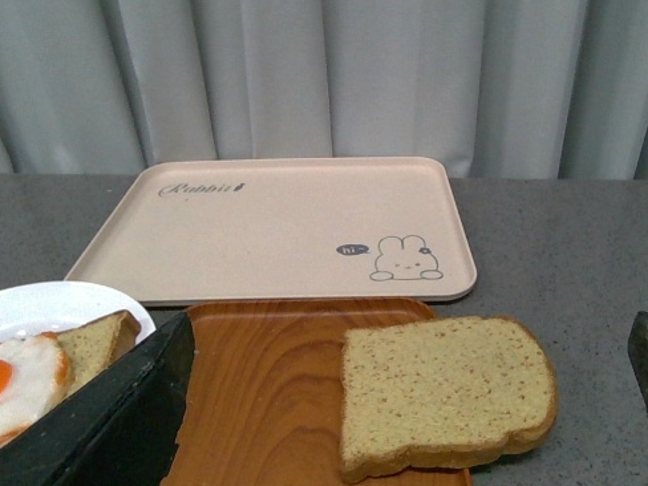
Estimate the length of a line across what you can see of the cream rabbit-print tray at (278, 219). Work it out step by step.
Physical size ≈ 37.6 cm
Opposite edges: (96, 234), (463, 227)
Size in the image = √((463 - 96)² + (234 - 227)²) = 367 px
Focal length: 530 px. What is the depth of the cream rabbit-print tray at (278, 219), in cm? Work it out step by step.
Distance = focal length · physical size / size in the image = 530 · 37.6 / 367 = 54.3 cm
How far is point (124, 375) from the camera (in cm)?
7.9
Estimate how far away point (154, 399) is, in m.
0.083
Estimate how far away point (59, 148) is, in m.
0.663
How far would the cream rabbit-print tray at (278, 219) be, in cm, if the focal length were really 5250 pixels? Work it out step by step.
Distance = focal length · physical size / size in the image = 5250 · 37.6 / 367 = 537.9 cm
